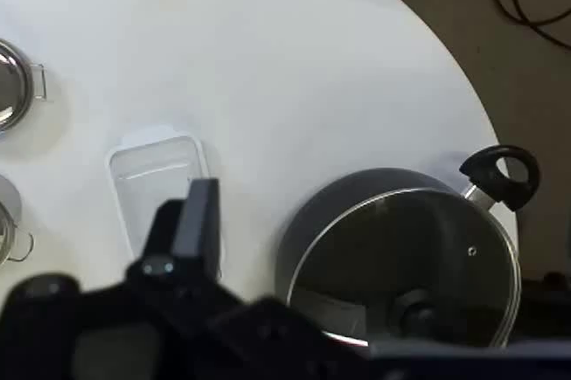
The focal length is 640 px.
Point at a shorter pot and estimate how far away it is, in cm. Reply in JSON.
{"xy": [397, 264], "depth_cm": 63.0}
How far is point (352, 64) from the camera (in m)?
0.651
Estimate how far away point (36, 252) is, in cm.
64.4
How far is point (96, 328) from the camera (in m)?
0.107
